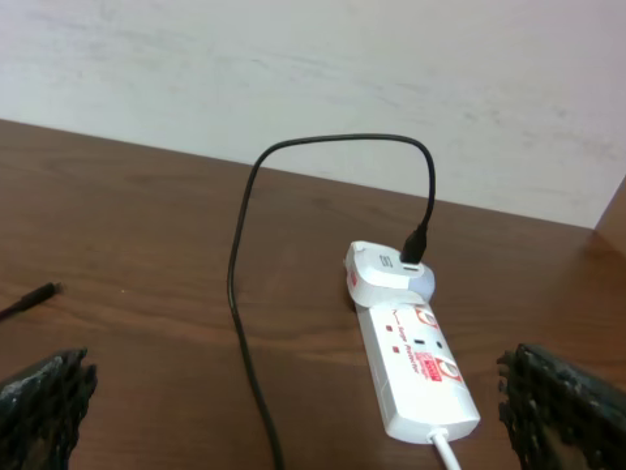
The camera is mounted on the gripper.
How far back from the lens is point x=193, y=297?
a: 178 millimeters b: 354 millimeters
Answer:
b: 354 millimeters
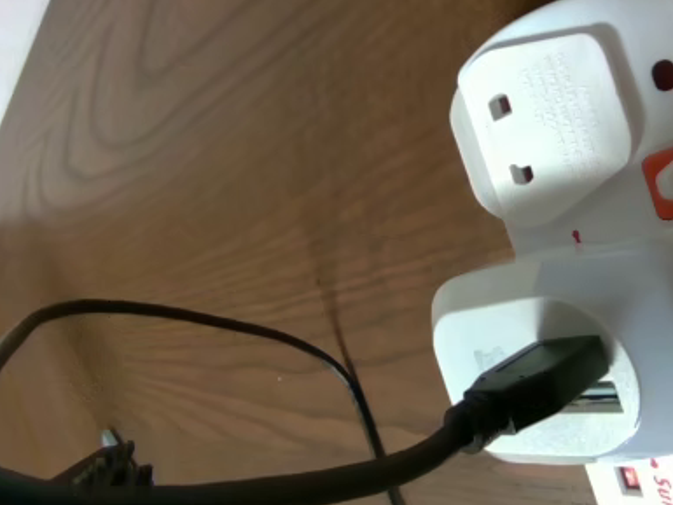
How far back from the lens is point x=208, y=69?
a: 76 millimeters b: 301 millimeters c: 152 millimeters
Answer:
b: 301 millimeters
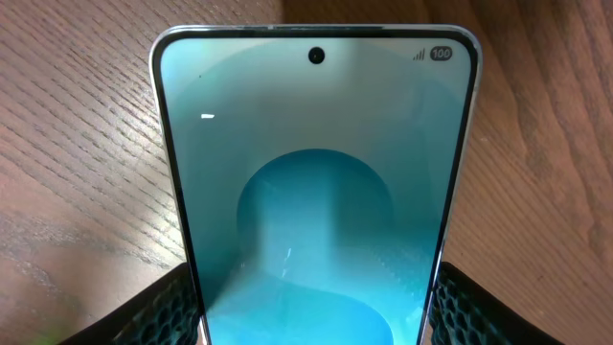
How far back from the lens is point x=454, y=61?
a: 64 millimeters b: 116 millimeters c: 35 millimeters
Answer:
a: 64 millimeters
